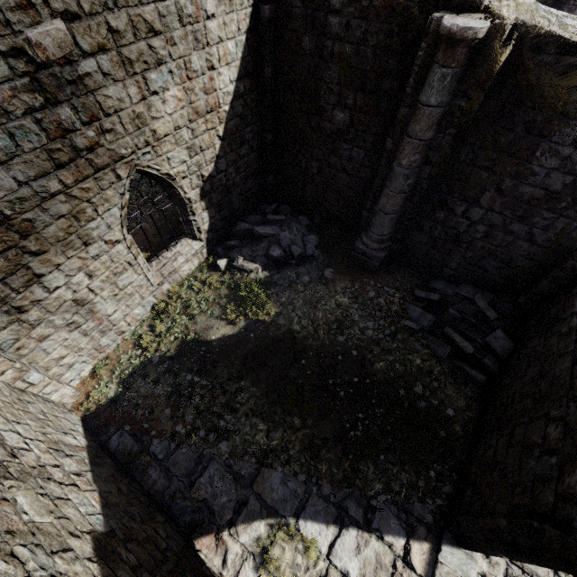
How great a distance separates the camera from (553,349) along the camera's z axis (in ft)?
19.5

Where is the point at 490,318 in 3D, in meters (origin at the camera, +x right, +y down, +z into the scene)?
(5.43, 0.81, 7.75)

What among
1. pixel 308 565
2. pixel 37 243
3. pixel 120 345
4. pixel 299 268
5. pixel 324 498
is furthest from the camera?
pixel 299 268

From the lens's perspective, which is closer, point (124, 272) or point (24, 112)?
point (24, 112)

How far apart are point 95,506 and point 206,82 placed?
814 centimetres

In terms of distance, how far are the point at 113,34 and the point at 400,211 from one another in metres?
6.98

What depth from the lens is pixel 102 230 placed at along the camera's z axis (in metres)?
6.16

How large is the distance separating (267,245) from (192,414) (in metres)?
5.37

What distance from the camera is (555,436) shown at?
4.65m

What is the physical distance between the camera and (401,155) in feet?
22.1

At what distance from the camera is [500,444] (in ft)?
19.0

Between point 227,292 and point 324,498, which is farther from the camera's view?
point 227,292

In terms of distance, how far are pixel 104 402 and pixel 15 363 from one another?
2.30 metres

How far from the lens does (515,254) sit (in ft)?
24.0

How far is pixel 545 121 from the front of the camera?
17.9 feet

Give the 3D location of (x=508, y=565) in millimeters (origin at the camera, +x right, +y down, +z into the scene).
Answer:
(4355, 5499, 5723)

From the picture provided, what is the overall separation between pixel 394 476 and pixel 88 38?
9961mm

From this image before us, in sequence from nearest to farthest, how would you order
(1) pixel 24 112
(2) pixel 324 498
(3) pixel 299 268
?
(1) pixel 24 112, (2) pixel 324 498, (3) pixel 299 268

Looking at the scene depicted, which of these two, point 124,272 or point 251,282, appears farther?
point 251,282

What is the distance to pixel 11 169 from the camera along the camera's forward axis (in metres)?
4.37

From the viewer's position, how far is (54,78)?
14.1ft

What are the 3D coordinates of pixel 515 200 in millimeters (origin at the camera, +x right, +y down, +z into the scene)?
(5164, -2002, 6570)

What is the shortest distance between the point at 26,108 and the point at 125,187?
6.58 ft
